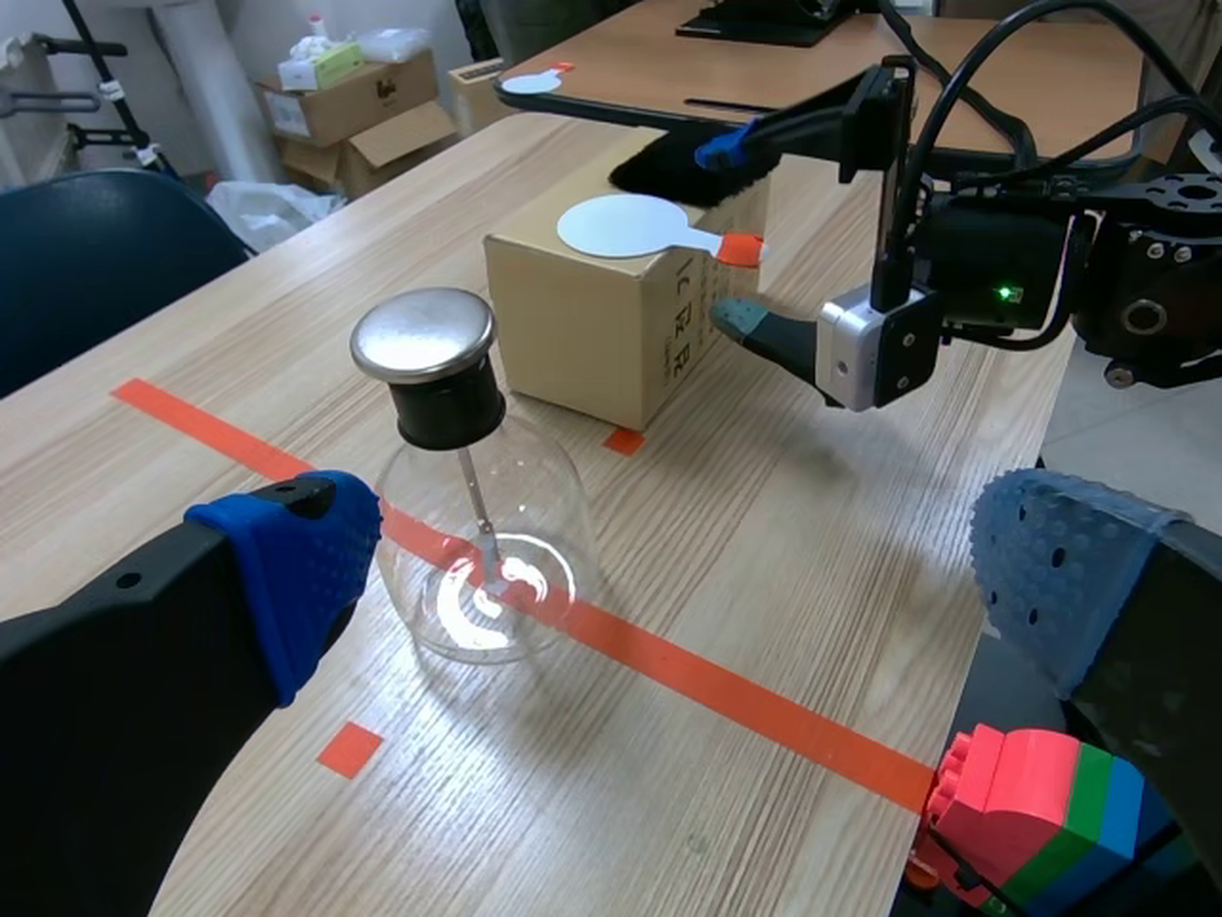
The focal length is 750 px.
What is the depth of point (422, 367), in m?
0.237
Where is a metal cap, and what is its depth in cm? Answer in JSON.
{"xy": [417, 339], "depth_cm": 24.5}
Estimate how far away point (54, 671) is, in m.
0.062
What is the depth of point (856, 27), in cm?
90.5
